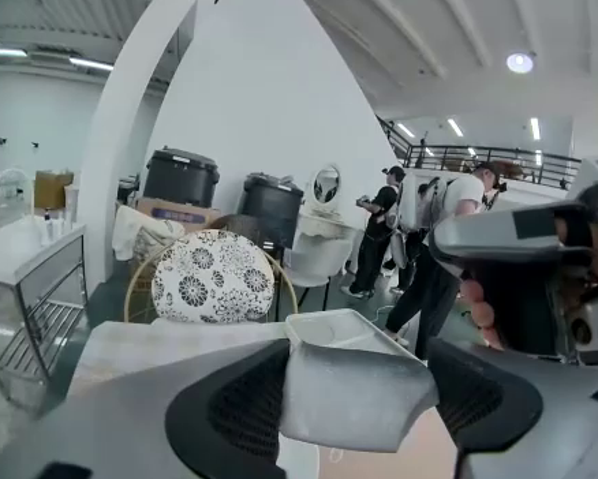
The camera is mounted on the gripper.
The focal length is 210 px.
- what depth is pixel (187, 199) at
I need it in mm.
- 1597 millimeters
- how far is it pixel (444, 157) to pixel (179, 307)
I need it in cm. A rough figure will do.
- 665 centimeters
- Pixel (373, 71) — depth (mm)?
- 5505 millimeters
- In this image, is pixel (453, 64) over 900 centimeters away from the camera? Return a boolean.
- False
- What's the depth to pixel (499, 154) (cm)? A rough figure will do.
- 357 centimeters
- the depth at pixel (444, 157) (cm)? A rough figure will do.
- 476 centimeters
